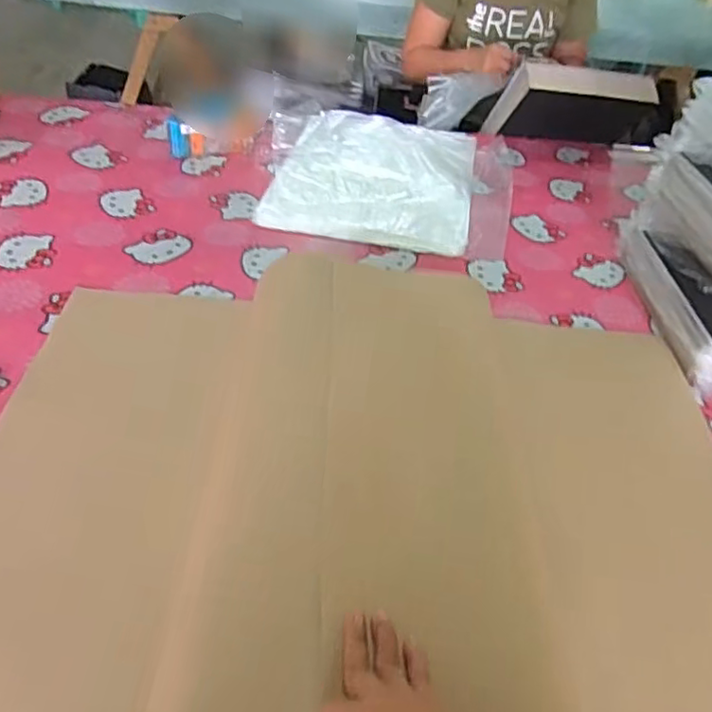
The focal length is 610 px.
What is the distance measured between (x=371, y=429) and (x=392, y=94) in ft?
6.940

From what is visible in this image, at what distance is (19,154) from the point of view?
101.2 cm

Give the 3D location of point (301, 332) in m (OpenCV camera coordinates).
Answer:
(-0.057, -0.024, 0.642)

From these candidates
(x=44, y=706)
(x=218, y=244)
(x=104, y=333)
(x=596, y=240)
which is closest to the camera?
(x=44, y=706)

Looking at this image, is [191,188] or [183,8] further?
[183,8]

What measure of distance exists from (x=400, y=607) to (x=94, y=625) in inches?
11.66

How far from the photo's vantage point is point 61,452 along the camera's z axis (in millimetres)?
592

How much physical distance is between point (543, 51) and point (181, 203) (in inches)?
38.51

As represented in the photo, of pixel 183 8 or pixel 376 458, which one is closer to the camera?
pixel 376 458

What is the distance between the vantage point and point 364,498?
1.646 feet

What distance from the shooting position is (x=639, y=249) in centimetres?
84.9

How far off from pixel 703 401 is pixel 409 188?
0.554m

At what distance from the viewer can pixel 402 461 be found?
0.534m

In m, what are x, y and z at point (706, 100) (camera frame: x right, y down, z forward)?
(0.473, -0.344, 0.810)

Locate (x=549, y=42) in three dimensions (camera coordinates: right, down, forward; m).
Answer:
(0.451, -0.731, 1.413)

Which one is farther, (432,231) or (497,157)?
(497,157)

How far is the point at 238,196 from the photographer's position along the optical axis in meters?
0.968

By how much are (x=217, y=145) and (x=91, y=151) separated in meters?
0.205

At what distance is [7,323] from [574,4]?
134.9cm

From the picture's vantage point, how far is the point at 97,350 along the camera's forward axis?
2.204ft

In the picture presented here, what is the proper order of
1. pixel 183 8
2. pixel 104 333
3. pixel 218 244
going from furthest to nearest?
pixel 183 8 → pixel 218 244 → pixel 104 333

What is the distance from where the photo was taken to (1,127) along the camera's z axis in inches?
42.08

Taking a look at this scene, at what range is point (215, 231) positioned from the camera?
2.942 ft
